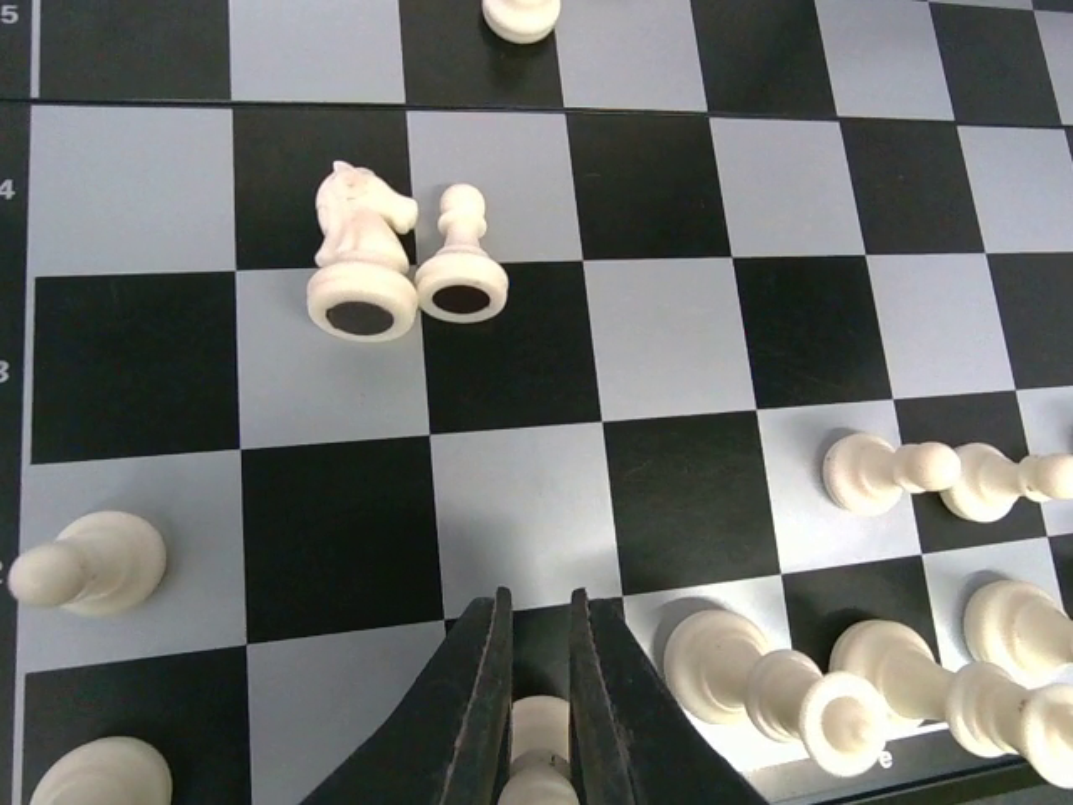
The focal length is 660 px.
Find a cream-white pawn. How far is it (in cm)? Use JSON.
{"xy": [106, 562], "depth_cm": 9.3}
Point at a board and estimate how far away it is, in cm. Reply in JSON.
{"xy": [780, 233], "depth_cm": 13.7}
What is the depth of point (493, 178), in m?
0.127
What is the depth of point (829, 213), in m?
0.140
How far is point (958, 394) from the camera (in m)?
0.138
